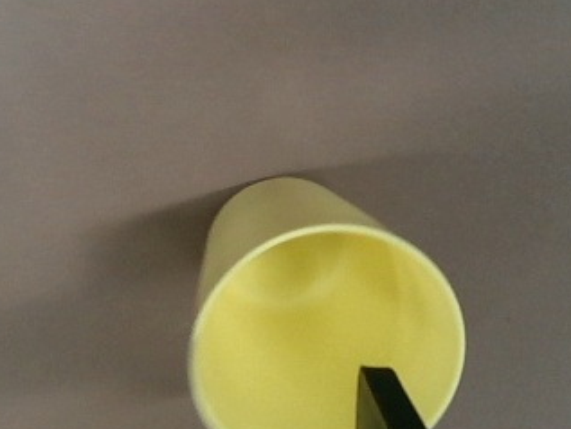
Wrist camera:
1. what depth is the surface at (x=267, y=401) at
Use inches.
approximately 8.9 inches
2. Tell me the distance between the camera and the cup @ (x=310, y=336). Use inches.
approximately 10.3 inches
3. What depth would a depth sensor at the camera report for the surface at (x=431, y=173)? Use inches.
approximately 10.8 inches
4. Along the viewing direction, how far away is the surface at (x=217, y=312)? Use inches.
approximately 9.8 inches
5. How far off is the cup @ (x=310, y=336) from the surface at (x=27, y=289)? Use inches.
approximately 4.3 inches
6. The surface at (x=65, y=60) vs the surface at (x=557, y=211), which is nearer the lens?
the surface at (x=65, y=60)
